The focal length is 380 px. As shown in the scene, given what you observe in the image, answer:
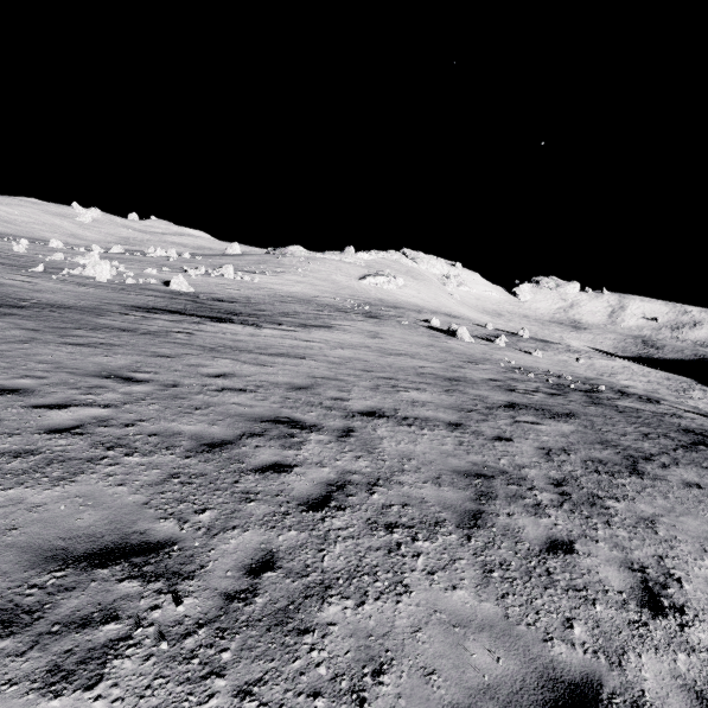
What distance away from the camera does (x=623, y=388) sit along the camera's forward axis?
2433 cm

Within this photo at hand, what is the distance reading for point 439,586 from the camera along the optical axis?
4.04 meters

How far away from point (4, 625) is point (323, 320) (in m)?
25.5

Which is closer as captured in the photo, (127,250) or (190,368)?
(190,368)

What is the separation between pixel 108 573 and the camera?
3.50m

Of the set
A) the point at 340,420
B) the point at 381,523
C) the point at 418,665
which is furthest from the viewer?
the point at 340,420

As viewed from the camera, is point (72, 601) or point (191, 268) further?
point (191, 268)

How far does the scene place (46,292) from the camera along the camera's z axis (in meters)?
18.1

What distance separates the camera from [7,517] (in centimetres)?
394

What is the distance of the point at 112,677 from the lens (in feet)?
8.82

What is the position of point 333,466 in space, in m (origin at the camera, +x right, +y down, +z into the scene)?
(-0.32, 1.84, 6.24)

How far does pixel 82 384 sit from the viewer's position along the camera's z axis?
775cm

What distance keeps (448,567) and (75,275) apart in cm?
3178

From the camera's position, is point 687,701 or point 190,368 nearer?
point 687,701

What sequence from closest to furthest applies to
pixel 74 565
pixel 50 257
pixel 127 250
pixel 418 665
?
pixel 418 665 → pixel 74 565 → pixel 50 257 → pixel 127 250

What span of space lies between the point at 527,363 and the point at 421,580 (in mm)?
25721

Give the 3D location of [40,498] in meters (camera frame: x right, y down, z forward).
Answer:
(-3.47, 1.61, 4.29)

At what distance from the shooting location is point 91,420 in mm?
6312

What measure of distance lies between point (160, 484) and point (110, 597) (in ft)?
5.72

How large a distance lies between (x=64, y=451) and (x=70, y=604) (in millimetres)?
2792

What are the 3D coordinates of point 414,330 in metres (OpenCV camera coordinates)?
(5.39, -2.10, 33.40)

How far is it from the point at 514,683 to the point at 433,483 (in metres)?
3.20

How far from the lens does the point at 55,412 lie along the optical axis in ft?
20.9
